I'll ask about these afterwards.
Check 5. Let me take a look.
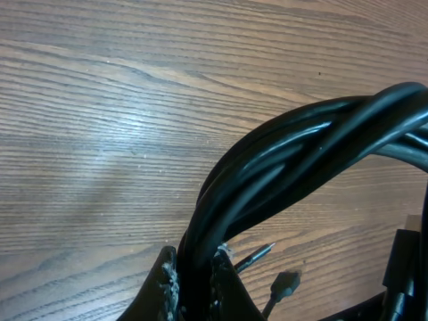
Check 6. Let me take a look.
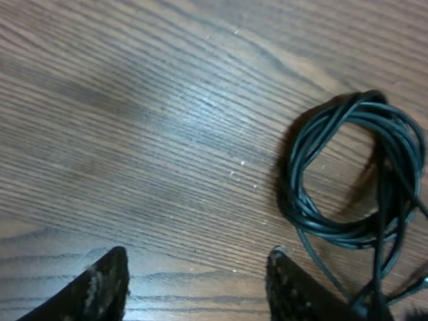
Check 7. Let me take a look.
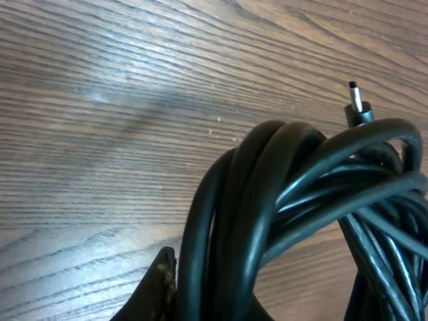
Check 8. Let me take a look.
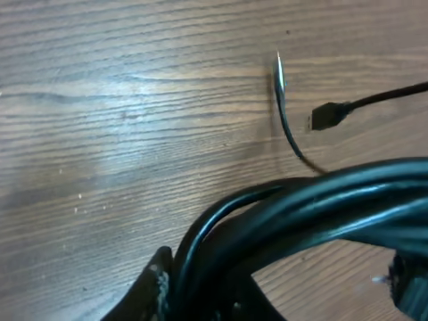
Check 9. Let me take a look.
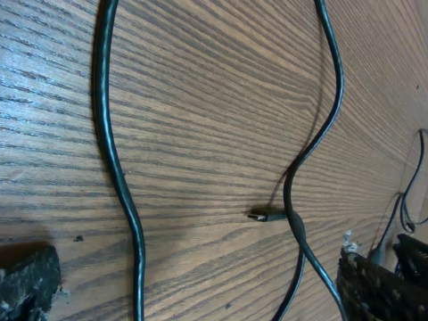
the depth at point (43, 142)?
3.4 inches.

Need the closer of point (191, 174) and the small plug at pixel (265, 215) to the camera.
Point (191, 174).

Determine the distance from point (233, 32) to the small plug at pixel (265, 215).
4.2 inches.

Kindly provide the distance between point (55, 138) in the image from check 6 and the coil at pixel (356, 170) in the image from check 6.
8.6 inches.

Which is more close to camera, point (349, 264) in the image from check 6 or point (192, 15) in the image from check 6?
Point (192, 15) in the image from check 6.

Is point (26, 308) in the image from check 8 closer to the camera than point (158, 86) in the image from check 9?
No.

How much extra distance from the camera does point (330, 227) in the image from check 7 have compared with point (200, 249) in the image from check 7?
8.7 inches.

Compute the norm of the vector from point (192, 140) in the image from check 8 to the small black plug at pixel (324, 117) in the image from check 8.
5.9 inches.

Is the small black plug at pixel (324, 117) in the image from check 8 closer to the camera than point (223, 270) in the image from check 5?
No.

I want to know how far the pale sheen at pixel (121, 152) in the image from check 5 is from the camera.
9.8 inches.

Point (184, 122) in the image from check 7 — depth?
7.5 inches.

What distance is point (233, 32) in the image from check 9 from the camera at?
5.4 inches.

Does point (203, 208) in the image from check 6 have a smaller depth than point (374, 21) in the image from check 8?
Yes.

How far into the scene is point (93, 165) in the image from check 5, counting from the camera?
9.4 inches.

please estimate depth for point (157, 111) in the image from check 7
7.2 inches.

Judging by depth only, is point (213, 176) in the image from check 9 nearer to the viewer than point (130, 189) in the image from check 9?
No.

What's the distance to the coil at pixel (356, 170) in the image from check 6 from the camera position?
9.1 inches.

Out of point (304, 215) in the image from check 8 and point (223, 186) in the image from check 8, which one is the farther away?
Point (223, 186) in the image from check 8.

